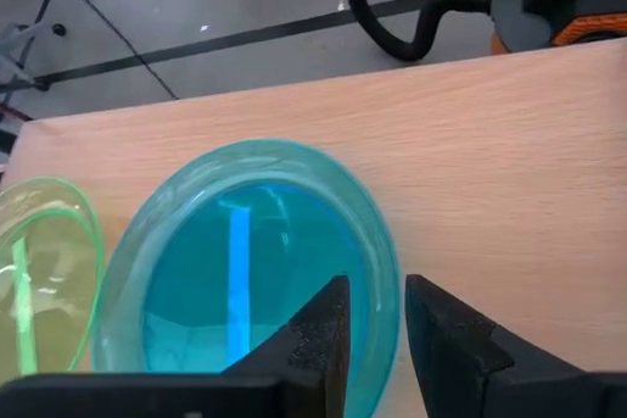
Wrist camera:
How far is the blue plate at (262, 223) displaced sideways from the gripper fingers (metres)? left 0.051 meters
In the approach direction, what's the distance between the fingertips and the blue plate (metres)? 0.084 meters
